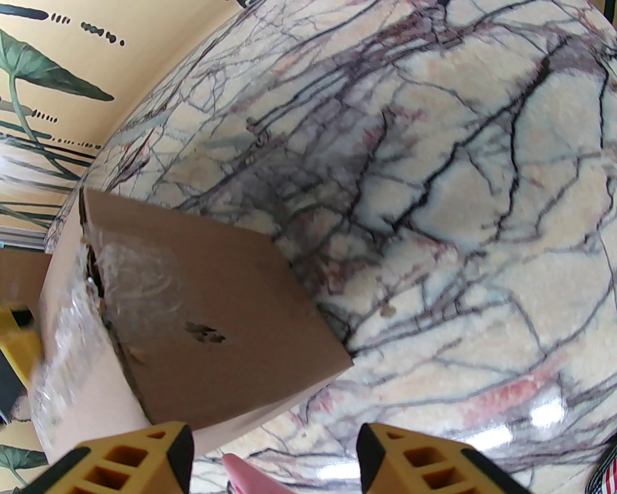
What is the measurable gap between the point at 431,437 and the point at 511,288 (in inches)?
5.92

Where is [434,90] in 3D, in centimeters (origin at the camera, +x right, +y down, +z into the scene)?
(12.1, -12.2, 20.3)

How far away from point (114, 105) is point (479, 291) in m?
0.563

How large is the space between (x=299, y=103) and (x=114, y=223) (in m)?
0.199

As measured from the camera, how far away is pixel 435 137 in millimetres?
202

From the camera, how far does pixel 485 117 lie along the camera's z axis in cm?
18.0

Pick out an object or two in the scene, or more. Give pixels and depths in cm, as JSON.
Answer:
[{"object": "box", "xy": [207, 309], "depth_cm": 15.7}]

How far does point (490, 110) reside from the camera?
177 millimetres

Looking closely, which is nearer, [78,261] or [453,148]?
[78,261]

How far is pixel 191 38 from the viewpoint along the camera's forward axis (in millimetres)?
386

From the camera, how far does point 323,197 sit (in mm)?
250

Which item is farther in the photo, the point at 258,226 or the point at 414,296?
the point at 258,226

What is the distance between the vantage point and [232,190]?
0.999 feet

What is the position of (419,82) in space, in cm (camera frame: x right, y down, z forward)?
(11.2, -13.2, 21.0)

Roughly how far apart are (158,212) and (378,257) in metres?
0.149

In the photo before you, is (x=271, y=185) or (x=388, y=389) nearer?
(x=388, y=389)

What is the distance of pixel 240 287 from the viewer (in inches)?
7.54

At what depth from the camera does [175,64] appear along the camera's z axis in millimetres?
401
